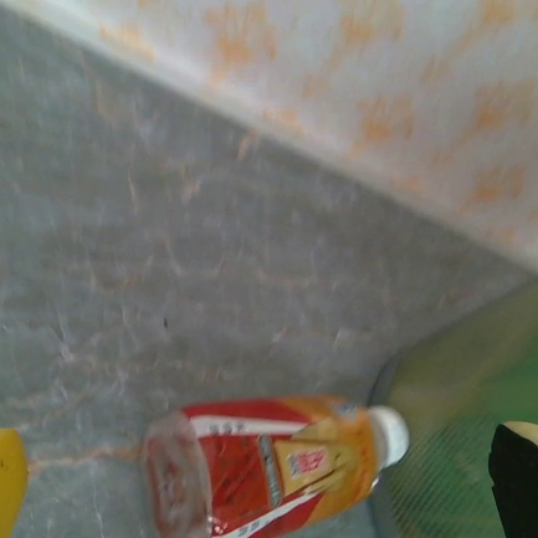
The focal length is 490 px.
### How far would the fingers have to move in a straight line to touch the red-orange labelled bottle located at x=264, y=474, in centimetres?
10.7 centimetres

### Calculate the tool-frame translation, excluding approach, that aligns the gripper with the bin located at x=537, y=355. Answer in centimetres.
right by 12.8 centimetres, then down by 6.0 centimetres

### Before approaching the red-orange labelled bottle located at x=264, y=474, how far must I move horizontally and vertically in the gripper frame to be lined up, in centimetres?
right by 0.3 centimetres, then down by 8.3 centimetres

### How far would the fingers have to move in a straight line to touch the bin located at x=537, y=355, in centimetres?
18.2 centimetres

